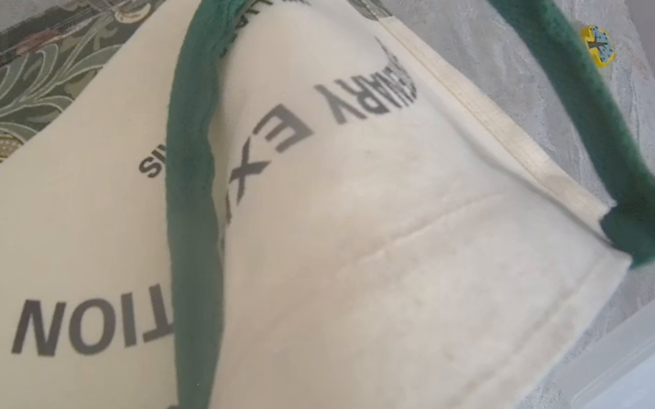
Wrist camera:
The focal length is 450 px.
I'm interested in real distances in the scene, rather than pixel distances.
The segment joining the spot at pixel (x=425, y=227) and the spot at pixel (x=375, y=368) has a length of 0.022 meters.
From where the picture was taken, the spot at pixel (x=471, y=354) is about 0.072 meters away.
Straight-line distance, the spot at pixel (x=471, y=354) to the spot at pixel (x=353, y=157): 0.032 meters.
